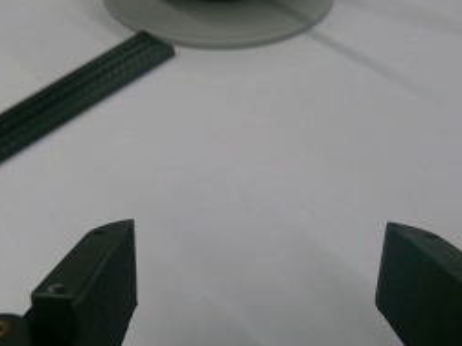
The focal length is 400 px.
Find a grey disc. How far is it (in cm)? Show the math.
Position in the image: (223, 23)
Opposite edges: (122, 22), (315, 22)
Apparent size = 315 - 122 = 193 px
Real size ~ 11.9 cm
Depth = focal length * real size / apparent size = 400 * 11.9 / 193 = 24.7 cm
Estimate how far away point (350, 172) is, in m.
0.182
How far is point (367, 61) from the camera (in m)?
0.229
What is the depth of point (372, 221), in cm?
16.6
